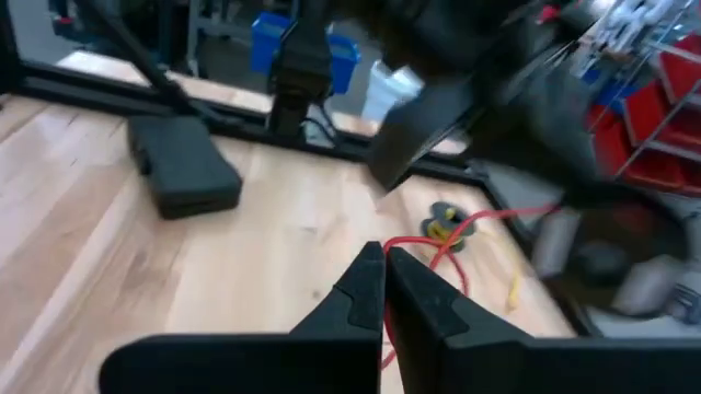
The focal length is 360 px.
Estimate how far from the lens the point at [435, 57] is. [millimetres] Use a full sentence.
The distance between the lens and the point at [435, 57] is 184 mm.

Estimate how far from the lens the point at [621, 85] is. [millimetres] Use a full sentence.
The distance between the lens and the point at [621, 85] is 2643 mm.

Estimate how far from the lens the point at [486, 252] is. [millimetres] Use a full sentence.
The distance between the lens and the point at [486, 252] is 505 mm.

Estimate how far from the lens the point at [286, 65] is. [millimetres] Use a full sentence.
The distance between the lens and the point at [286, 65] is 462 mm.

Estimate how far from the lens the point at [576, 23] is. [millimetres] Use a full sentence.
The distance between the lens and the point at [576, 23] is 201 mm.

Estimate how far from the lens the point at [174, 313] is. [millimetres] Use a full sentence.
The distance between the lens and the point at [174, 313] is 297 mm.

